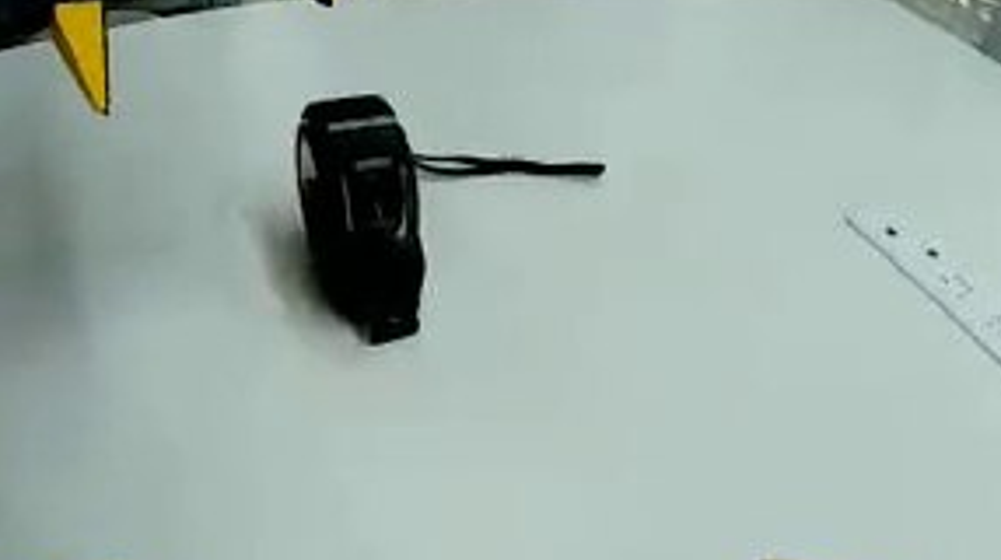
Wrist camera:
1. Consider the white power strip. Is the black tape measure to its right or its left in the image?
left
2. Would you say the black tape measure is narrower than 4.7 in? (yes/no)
yes
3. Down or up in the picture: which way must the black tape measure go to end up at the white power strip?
down
